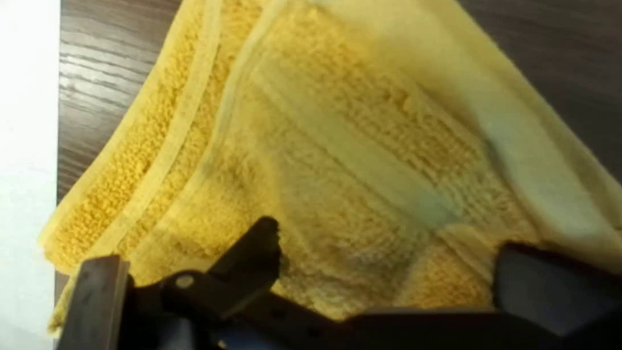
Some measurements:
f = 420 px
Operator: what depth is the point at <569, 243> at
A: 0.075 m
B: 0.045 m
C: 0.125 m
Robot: C
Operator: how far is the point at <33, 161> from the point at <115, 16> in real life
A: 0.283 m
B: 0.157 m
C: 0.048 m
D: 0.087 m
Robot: D
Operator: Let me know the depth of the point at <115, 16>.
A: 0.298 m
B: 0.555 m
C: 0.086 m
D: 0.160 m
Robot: D
